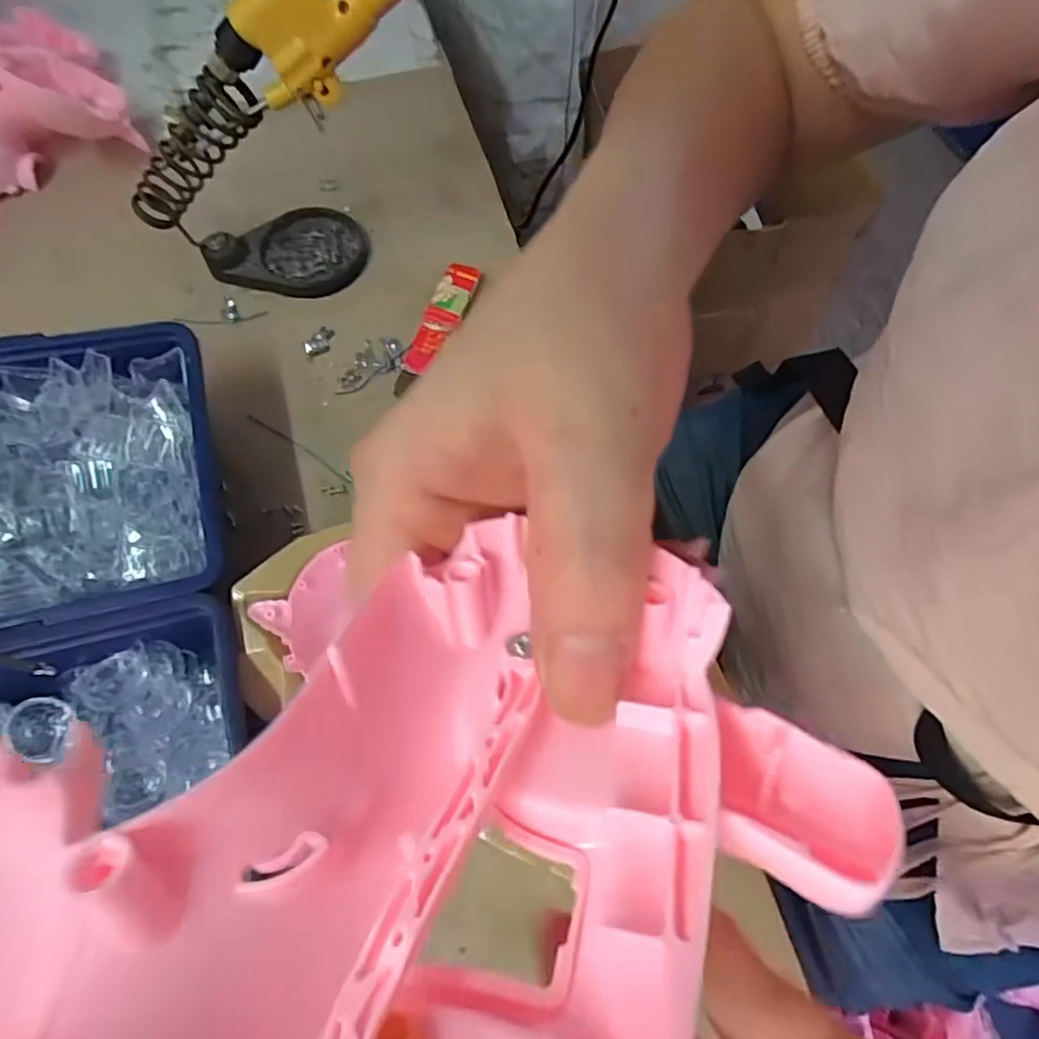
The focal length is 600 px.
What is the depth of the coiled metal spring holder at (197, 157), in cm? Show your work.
Edge pixels: (240, 78), (144, 223)
True size ≈ 9.1 cm
Size in the image = √((240 - 144)² + (223 - 78)²) = 174 px
Depth = focal length × true size / size in the image = 600 × 9.1 / 174 = 31.4 cm
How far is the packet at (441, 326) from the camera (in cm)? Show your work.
Edge pixels: (468, 265), (413, 375)
True size ≈ 7.4 cm
Size in the image = √((468 - 413)² + (375 - 265)²) = 123 px
Depth = focal length × true size / size in the image = 600 × 7.4 / 123 = 36.1 cm
